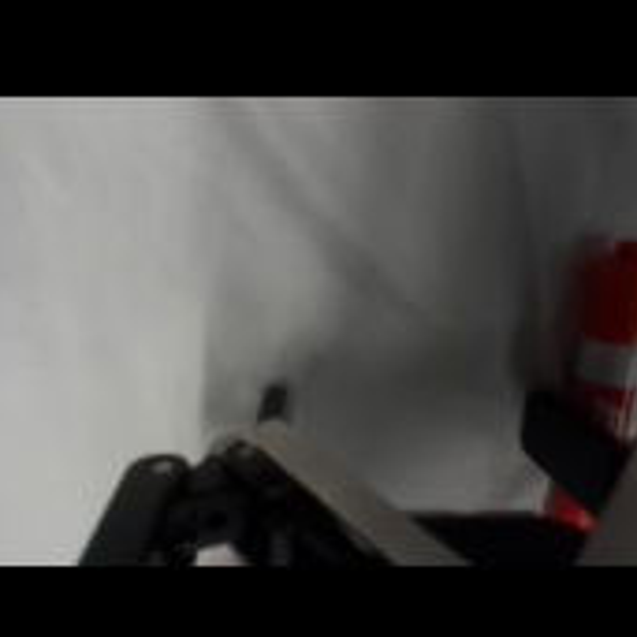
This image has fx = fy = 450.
The range from the camera to point (x=612, y=311) is 126 mm.
The distance separating the red pen near (x=616, y=329) and point (x=333, y=124) is roughly 99 mm.
The distance from point (x=124, y=221) to point (x=109, y=165) is 17 mm.
From the lens, the red pen near (x=616, y=329) is about 125 mm away.
Looking through the camera, point (x=456, y=292) is about 142 mm away.
